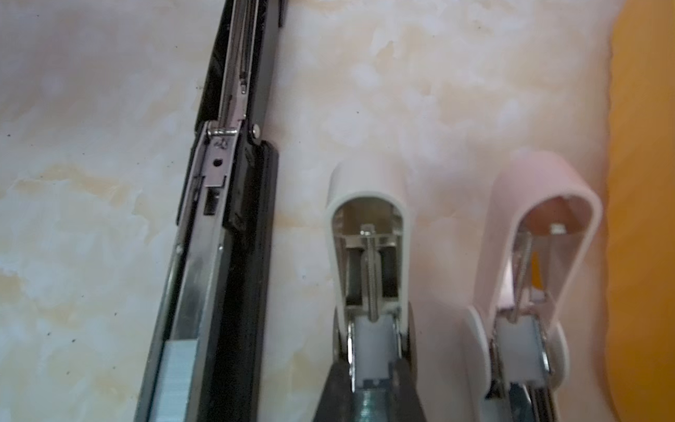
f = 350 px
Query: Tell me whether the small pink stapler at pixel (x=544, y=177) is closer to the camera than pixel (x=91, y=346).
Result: yes
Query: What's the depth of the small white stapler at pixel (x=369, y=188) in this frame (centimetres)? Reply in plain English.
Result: Roughly 8.1 centimeters.
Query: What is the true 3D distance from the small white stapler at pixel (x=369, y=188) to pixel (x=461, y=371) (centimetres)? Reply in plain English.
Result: Just about 8.9 centimeters.
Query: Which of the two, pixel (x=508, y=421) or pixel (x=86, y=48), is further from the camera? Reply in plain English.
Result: Pixel (x=86, y=48), I'd say.
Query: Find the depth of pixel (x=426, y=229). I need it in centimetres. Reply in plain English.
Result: Estimated at 15.2 centimeters.
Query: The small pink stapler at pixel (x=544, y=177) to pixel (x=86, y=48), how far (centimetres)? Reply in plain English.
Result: About 25.2 centimeters apart.
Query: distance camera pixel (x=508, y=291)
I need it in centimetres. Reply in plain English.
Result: I'd say 10.3 centimeters.
